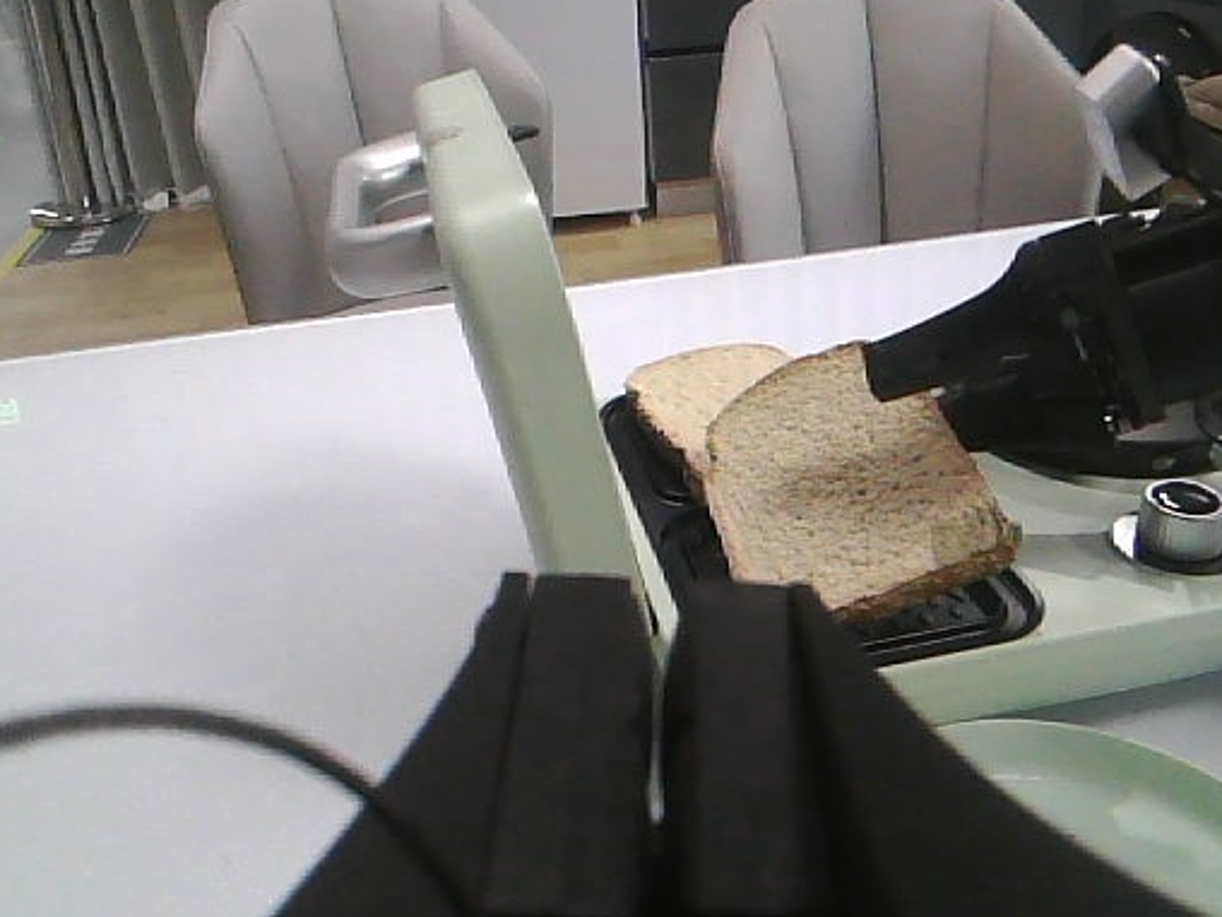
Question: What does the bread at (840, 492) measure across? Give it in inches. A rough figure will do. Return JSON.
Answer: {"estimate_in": 4}

